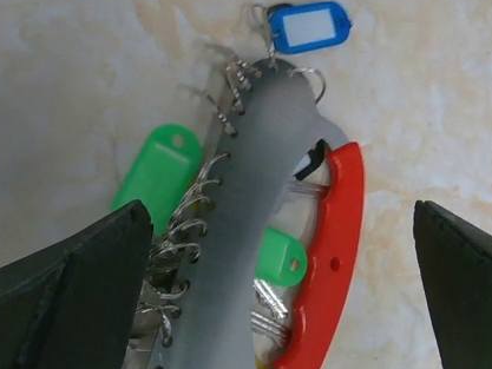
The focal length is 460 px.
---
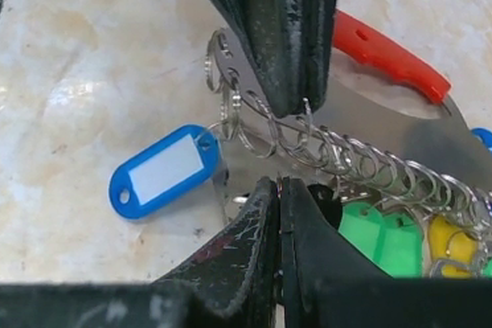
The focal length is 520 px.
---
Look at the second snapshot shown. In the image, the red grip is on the right.
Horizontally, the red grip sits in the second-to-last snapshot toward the right.
